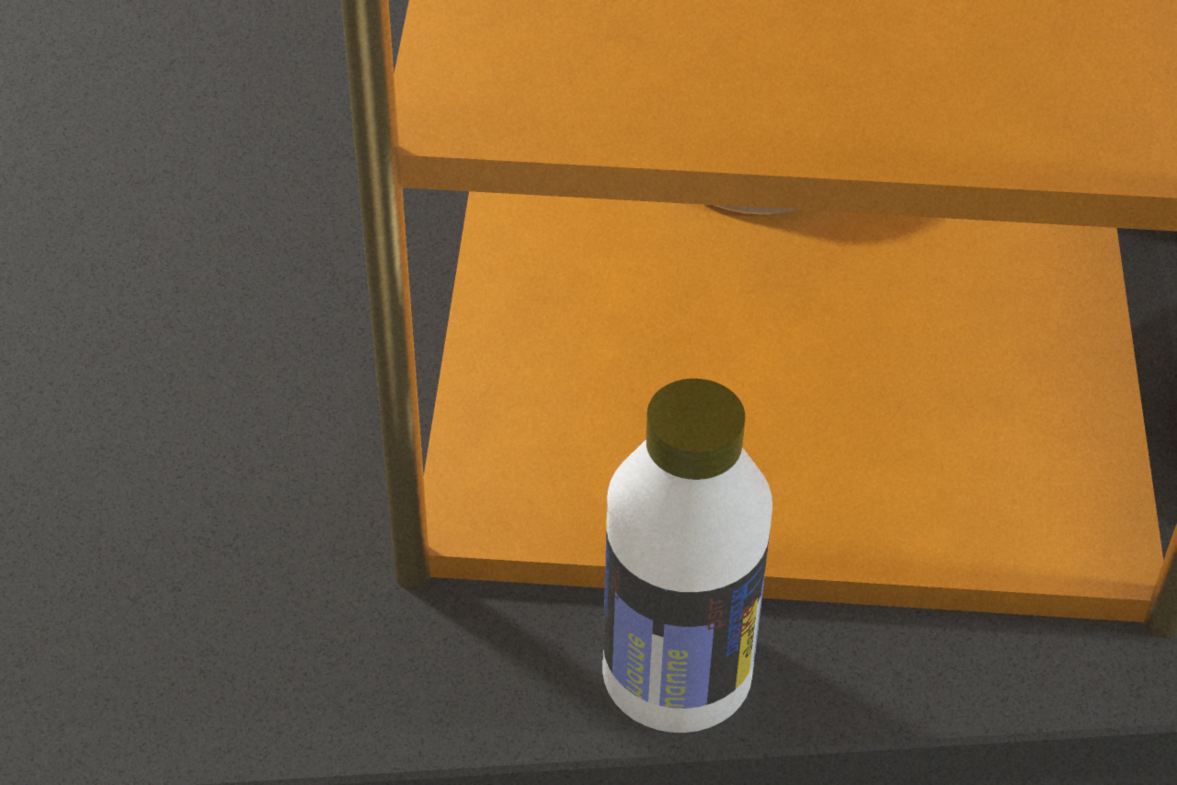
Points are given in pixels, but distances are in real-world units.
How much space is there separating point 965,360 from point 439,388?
0.675 feet

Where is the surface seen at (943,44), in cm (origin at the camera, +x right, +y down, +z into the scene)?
(11.0, -10.8, 65.5)

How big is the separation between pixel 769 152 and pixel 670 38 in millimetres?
59

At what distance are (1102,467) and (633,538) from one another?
22.2 centimetres

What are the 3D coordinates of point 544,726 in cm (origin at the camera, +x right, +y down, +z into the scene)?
(-1.5, 11.5, 72.7)

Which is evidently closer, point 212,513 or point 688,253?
point 212,513

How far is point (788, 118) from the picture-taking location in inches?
24.83

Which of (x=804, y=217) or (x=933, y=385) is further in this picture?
(x=804, y=217)

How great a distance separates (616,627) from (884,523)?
0.411ft

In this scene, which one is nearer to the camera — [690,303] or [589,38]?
[589,38]

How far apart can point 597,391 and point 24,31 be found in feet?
1.16

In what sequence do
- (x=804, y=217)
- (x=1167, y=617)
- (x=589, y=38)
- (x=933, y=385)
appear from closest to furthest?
1. (x=589, y=38)
2. (x=1167, y=617)
3. (x=933, y=385)
4. (x=804, y=217)

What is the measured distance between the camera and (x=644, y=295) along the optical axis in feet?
2.79

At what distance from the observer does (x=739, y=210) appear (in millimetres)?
875

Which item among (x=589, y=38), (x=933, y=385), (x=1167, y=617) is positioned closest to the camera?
(x=589, y=38)

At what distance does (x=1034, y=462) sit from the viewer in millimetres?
792

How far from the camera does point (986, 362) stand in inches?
32.54

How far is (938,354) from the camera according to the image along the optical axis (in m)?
0.83

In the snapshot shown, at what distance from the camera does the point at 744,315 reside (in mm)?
842

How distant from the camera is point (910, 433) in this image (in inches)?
31.56

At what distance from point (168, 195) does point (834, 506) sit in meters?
0.32

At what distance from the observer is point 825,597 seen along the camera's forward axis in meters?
0.76

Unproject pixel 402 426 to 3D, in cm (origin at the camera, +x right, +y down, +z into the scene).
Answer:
(-6.2, 1.1, 69.9)
